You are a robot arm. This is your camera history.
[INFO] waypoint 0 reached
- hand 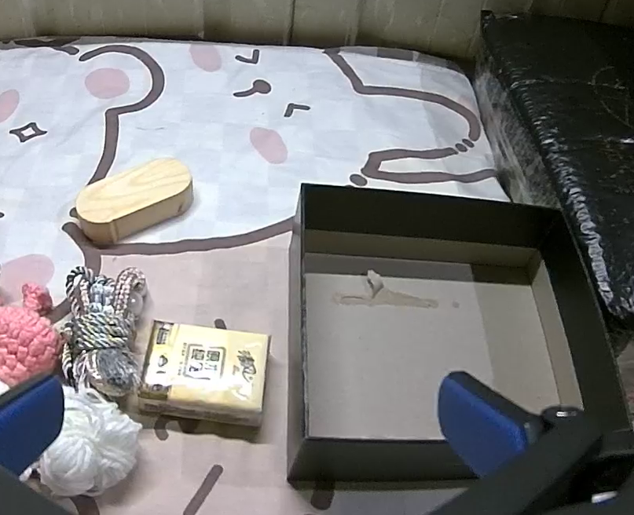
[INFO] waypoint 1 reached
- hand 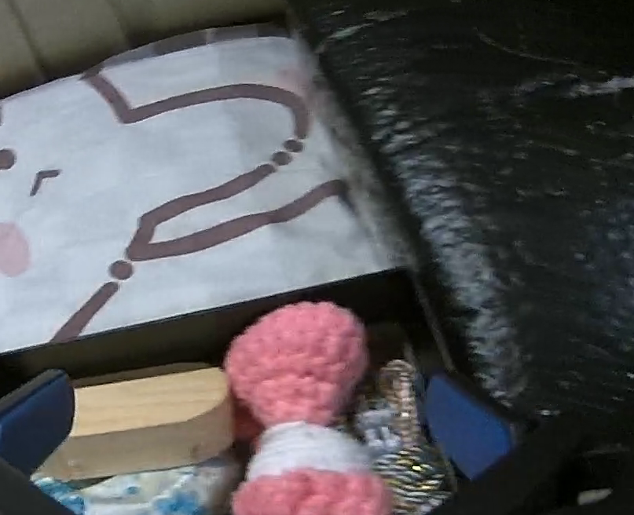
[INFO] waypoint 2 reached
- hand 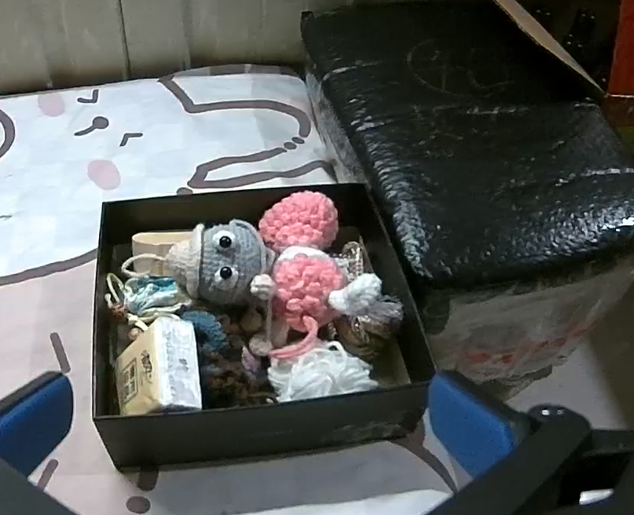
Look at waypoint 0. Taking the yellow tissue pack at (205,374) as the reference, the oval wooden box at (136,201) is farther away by 0.07 meters.
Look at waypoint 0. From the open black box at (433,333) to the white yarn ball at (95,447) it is 0.23 meters.
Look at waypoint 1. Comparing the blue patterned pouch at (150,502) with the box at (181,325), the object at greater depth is the box.
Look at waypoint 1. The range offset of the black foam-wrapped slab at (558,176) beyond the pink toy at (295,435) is 0.03 meters.
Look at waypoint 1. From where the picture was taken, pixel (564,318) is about 0.21 meters away.
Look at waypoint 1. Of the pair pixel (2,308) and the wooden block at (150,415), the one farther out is pixel (2,308).
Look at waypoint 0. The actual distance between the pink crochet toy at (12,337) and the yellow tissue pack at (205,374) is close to 0.12 meters.
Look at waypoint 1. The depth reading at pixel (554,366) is 0.20 meters.
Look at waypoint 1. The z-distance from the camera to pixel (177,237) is 0.33 meters.
